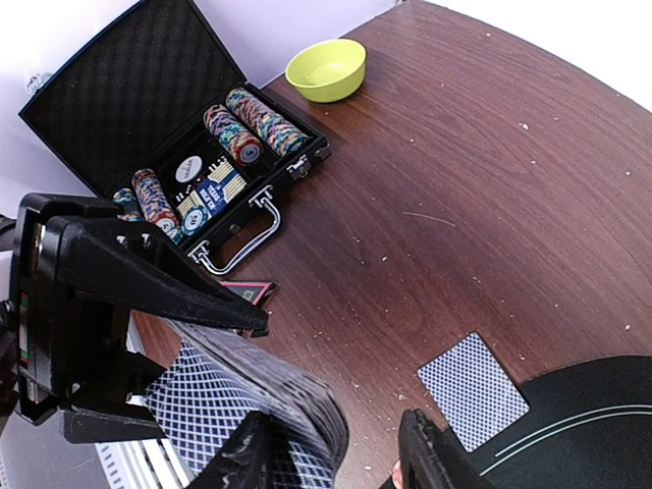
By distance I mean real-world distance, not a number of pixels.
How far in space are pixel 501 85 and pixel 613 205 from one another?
215mm

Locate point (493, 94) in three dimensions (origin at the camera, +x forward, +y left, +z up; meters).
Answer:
(0.386, -0.210, 0.190)

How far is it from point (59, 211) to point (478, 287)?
12.12 inches

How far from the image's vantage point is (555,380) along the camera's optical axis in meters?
0.23

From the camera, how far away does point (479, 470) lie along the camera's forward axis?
0.724 ft

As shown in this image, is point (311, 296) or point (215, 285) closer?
point (215, 285)

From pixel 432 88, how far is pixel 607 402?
41.6 centimetres

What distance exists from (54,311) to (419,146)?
1.230ft

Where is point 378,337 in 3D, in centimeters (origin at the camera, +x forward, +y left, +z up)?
(30.0, -4.3, -8.6)

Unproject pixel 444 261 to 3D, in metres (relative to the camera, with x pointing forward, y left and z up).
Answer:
(0.314, -0.107, -0.018)

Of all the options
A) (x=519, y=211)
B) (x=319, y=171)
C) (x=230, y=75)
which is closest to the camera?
(x=519, y=211)

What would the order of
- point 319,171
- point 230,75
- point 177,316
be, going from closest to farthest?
point 177,316
point 319,171
point 230,75

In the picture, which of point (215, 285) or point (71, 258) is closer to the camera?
point (71, 258)

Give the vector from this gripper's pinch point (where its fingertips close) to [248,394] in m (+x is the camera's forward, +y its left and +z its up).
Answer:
(-0.007, 0.024, 0.014)

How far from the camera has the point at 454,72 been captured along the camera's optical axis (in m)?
0.42

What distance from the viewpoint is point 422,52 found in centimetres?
45.9

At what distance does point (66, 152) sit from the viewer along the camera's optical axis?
15.60 inches

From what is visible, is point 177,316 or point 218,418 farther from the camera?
point 177,316

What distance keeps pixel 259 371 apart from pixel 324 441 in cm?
2.4

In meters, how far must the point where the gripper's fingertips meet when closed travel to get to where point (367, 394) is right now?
0.21

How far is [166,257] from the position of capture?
143 mm

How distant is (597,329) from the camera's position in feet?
0.78

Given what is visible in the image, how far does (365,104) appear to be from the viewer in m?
0.44

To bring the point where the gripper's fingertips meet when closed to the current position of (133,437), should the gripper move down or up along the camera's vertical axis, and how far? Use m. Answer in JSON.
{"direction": "down", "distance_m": 0.026}

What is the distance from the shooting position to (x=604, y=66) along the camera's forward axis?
338mm

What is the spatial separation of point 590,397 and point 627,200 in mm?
212

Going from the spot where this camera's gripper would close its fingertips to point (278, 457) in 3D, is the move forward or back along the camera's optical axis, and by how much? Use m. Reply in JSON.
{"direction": "back", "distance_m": 0.018}
